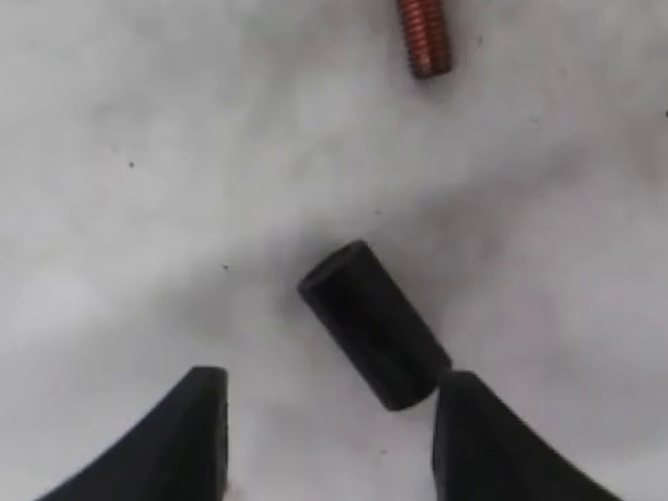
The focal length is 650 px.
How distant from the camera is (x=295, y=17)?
0.140m

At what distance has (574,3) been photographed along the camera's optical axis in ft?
0.471

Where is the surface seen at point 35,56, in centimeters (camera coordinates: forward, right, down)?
(13.8, -6.3, -4.1)

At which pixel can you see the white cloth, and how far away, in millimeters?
(75,148), 141 millimeters

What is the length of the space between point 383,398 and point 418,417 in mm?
16

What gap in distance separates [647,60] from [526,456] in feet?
0.330

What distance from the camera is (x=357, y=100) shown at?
0.471ft

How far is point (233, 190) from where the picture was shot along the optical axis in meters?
0.144

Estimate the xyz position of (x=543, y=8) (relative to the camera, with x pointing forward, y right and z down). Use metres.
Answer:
(0.143, 0.046, -0.053)

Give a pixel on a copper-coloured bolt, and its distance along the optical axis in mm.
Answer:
(418, 17), 135 mm

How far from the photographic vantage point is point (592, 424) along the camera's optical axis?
15.7 cm

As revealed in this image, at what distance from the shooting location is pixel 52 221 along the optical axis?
0.143 m

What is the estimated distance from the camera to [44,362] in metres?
0.146

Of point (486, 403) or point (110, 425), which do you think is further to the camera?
point (110, 425)

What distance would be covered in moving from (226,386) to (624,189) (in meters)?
0.100

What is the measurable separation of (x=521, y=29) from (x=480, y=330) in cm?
6.7

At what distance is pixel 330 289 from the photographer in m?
0.136

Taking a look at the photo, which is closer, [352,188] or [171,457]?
[171,457]
